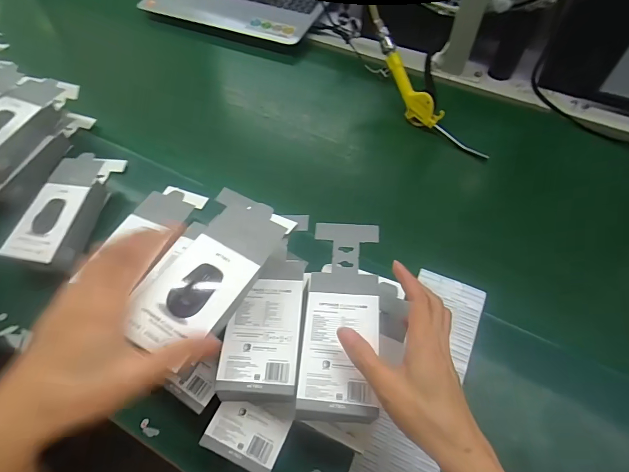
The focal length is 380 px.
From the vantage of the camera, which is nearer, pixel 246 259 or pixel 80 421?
pixel 80 421

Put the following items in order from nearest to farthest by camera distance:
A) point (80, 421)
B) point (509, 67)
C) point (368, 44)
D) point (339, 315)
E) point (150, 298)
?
1. point (80, 421)
2. point (150, 298)
3. point (339, 315)
4. point (509, 67)
5. point (368, 44)

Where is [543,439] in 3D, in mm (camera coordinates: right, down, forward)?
(233, 207, 381)

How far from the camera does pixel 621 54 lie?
0.570m

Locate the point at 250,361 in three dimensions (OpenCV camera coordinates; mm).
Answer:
(-57, 112, 336)

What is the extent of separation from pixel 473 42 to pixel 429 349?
0.600 meters

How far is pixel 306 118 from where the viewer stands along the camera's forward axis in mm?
660

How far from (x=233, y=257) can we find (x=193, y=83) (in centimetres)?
71.5

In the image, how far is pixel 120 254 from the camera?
271 mm

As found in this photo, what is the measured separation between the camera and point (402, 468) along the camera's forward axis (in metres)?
0.369

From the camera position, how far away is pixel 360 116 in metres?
0.795

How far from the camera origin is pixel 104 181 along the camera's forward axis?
567mm

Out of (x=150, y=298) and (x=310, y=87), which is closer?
(x=150, y=298)

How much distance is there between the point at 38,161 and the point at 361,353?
0.551m

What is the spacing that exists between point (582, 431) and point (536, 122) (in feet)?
1.508

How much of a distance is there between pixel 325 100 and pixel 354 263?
1.741ft

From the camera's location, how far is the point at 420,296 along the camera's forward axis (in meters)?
0.319

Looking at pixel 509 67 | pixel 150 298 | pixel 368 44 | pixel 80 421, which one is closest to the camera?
pixel 80 421

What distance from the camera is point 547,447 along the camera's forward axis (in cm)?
37.8

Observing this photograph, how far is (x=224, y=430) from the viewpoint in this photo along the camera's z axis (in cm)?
34.7

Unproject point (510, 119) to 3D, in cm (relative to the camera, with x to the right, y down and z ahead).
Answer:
(33.7, -19.9, 64.4)

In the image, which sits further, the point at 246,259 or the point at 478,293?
the point at 478,293

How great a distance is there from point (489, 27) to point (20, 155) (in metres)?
0.781
